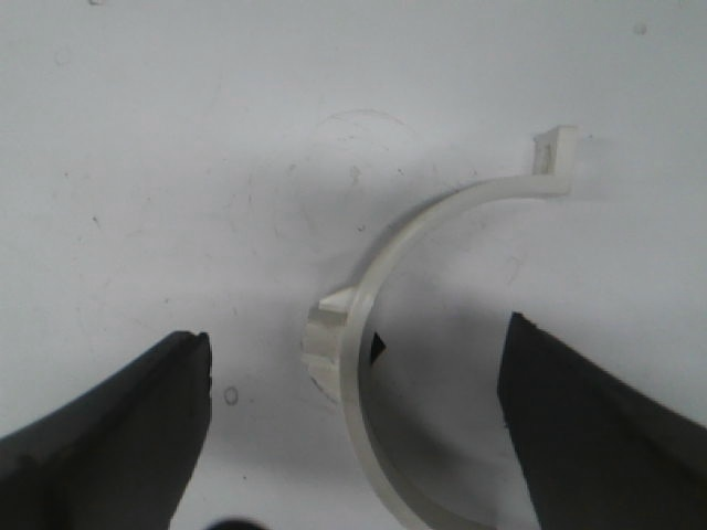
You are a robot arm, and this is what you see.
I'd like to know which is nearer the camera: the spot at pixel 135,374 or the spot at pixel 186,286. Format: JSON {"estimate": "spot at pixel 135,374"}
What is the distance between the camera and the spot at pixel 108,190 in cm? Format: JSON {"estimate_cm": 18.3}
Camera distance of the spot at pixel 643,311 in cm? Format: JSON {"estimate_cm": 18.2}
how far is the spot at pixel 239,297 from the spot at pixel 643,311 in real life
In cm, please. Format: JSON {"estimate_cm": 13.5}
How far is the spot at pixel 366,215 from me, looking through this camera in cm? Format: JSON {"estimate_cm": 18.3}
